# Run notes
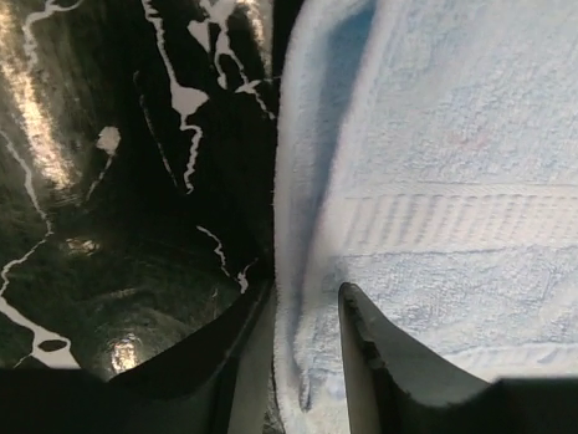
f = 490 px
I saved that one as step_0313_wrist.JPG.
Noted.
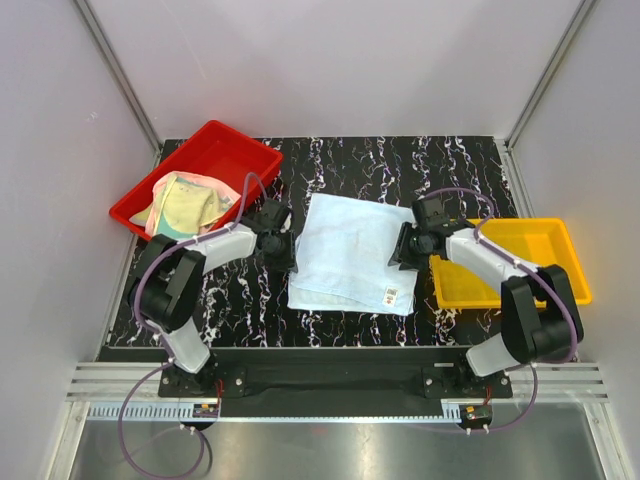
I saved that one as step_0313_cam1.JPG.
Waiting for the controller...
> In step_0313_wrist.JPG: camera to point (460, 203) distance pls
146 millimeters.
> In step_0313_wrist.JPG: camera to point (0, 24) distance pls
I'd say 101 millimeters.
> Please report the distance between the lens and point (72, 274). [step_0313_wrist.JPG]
About 132 millimeters from the camera.
